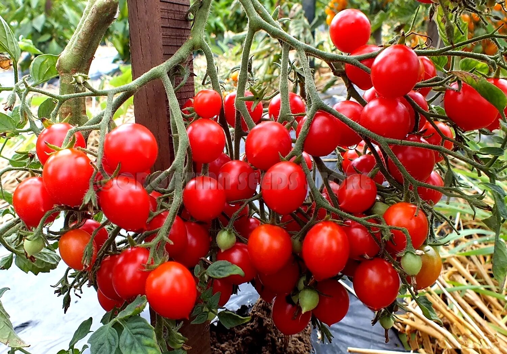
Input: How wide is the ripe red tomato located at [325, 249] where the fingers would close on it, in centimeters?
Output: Just about 2.9 centimeters.
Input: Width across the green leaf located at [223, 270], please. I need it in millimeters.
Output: I'd say 10 millimeters.
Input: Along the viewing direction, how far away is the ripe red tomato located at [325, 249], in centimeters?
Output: About 31.3 centimeters.
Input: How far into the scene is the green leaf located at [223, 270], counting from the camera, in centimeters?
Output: Maybe 31.3 centimeters.
